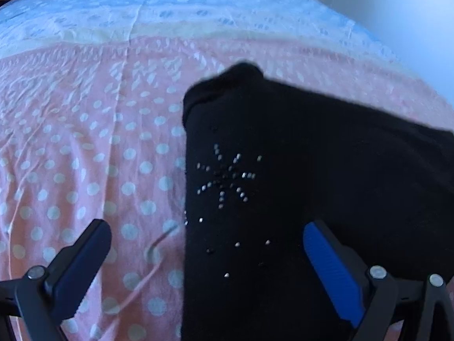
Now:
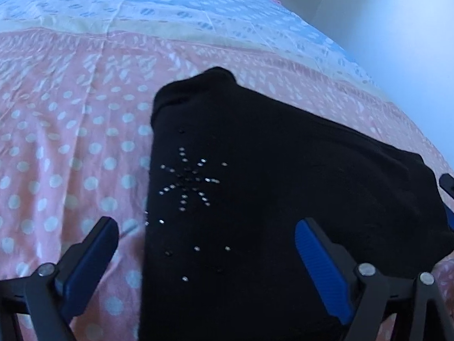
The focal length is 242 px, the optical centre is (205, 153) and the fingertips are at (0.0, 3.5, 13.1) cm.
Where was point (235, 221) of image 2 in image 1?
[276, 215]
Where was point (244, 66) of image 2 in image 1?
[270, 58]
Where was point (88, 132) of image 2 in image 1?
[121, 138]
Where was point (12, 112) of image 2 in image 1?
[43, 127]
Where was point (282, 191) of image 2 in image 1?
[322, 181]
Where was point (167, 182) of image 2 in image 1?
[204, 181]
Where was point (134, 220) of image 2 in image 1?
[174, 221]
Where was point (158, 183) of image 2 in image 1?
[194, 182]
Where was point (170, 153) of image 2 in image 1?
[205, 151]
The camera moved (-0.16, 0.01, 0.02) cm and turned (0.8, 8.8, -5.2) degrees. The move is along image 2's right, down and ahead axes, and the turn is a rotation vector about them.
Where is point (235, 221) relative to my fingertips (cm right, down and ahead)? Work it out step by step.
In image 1: (276, 215)
Lens distortion: small
Corrected for the turn = (276, 215) rotated by (-0.8, -8.8, 5.2) degrees = (231, 221)
Shift in x = 231 - 235 = -4 px, too small to triangulate
Estimated depth: about 13.2 cm
Right of the camera: about 1.7 cm
Down from the camera: about 3.9 cm
From the fingertips = (right, down, depth) - fingertips = (1.7, 3.9, 13.2) - (0.0, 3.5, 13.1) = (1.7, 0.4, 0.1) cm
If I closed now, would that point be between the fingertips? yes
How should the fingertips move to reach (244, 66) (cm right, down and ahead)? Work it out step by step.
In image 1: (270, 58)
Lens distortion: too large to triangulate
Estimated depth: about 31.7 cm
Right of the camera: about 5.4 cm
Down from the camera: about -11.9 cm
From the fingertips = (right, down, depth) - fingertips = (5.4, -11.9, 31.7) - (0.0, 3.5, 13.1) = (5.4, -15.4, 18.6) cm
If I closed now, would that point be between the fingertips? no
